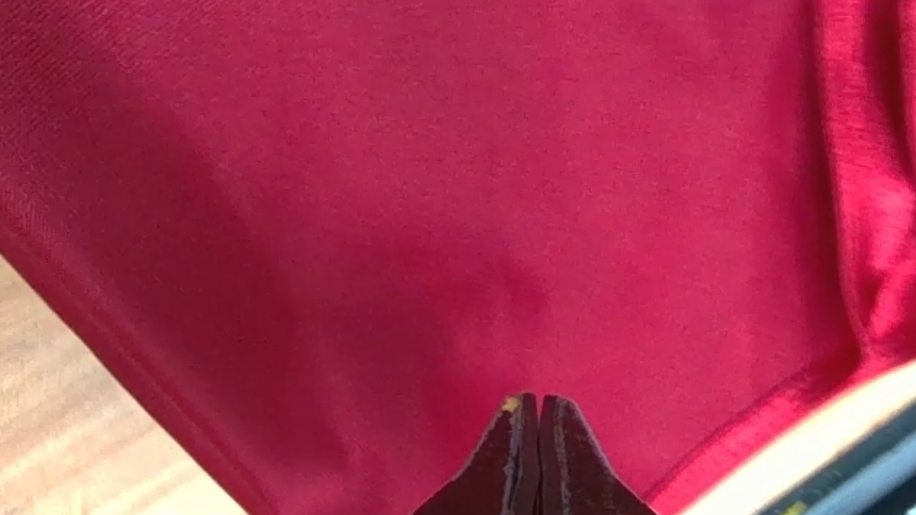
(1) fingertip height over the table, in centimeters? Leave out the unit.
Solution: 4
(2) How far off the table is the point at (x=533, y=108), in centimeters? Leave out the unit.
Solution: 0
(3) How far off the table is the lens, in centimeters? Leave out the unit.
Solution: 15
